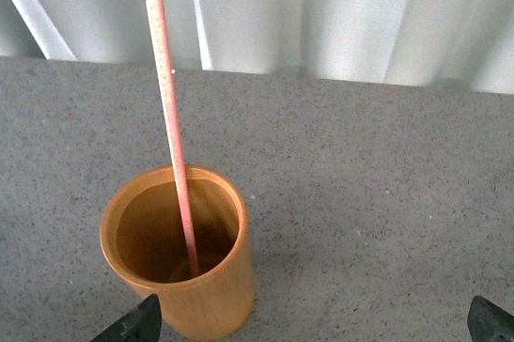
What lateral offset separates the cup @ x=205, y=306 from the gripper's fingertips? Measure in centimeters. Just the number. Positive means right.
-5.1
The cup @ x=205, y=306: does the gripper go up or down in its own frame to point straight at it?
down
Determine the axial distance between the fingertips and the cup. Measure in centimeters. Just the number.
9.4
